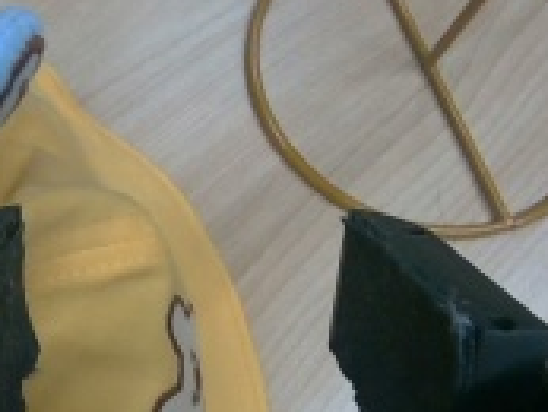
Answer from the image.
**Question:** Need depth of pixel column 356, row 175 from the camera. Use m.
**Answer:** The camera is 0.305 meters from pixel column 356, row 175.

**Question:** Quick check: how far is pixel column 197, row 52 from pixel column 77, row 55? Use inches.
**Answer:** Roughly 2.1 inches.

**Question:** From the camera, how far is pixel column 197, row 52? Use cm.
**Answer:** Estimated at 31.0 centimeters.

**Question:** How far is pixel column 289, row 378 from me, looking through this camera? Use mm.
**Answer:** 268 millimeters.

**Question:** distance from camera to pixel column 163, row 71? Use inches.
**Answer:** 11.9 inches, roughly.

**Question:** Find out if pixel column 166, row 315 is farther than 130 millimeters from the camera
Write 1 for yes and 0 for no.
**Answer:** 1

